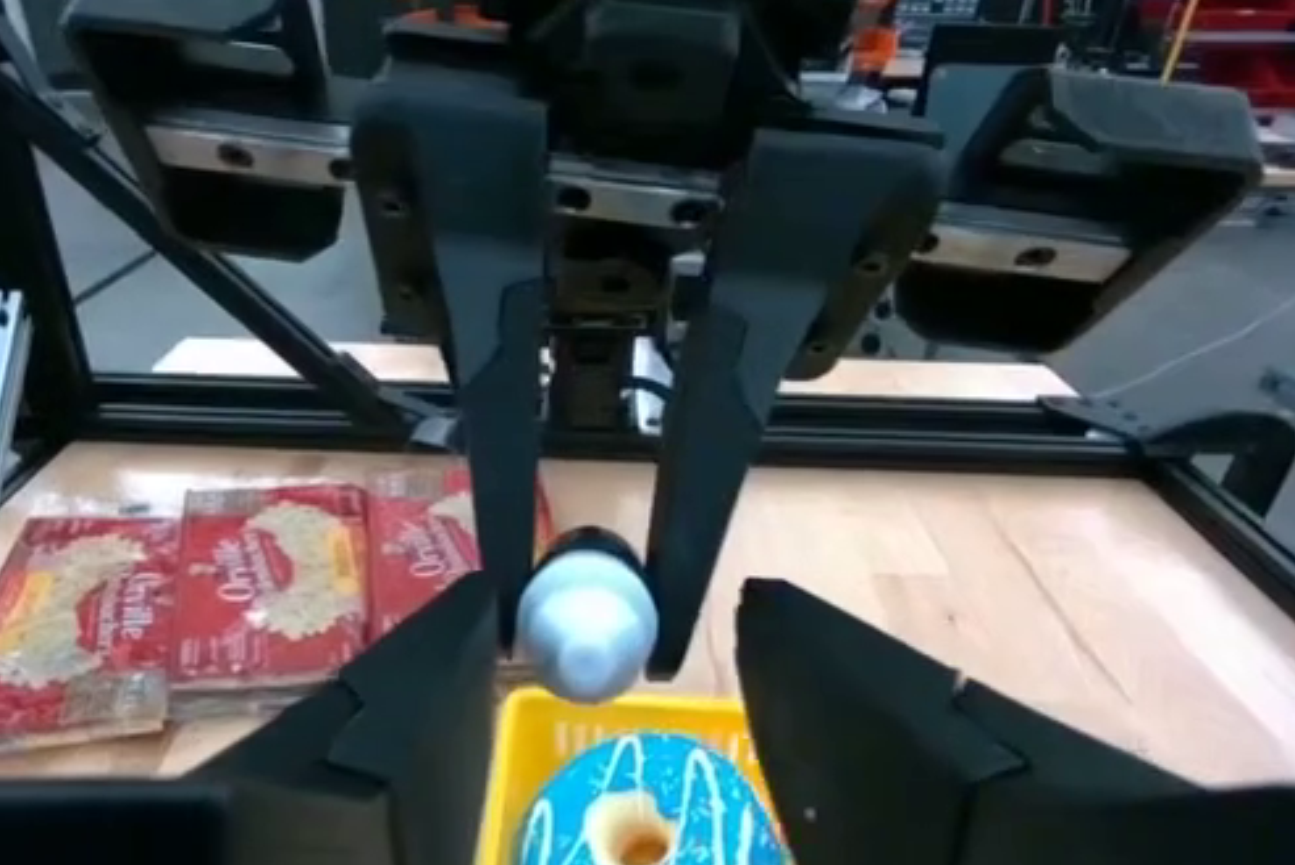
With y growing downward, would a filter keeping objects whose y is greater than the y of the small bottle @ <589, 608> keep the blue-iced donut?
yes

Moving your eyes upward from the bottom of the picture, which do you hit first: the small bottle @ <589, 608> or the blue-iced donut?
the blue-iced donut

